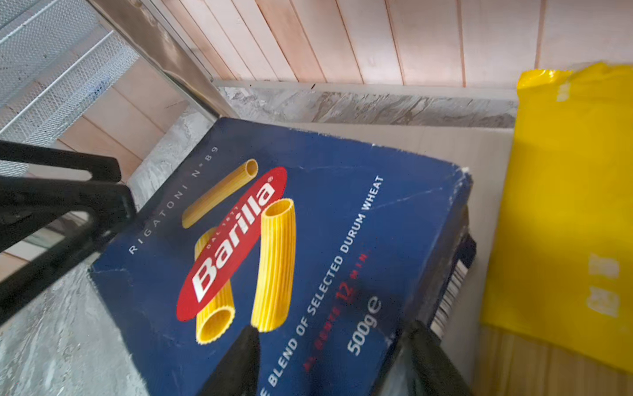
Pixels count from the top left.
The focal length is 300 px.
viewer distance to the yellow-ended bag at (612, 205): 12.4 cm
the yellow-ended bag at (612, 205) to the spot at pixel (488, 144) straight line: 8.3 cm
the spot at pixel (472, 382) depth value: 13.5 cm
camera depth of the spot at pixel (488, 144): 19.7 cm
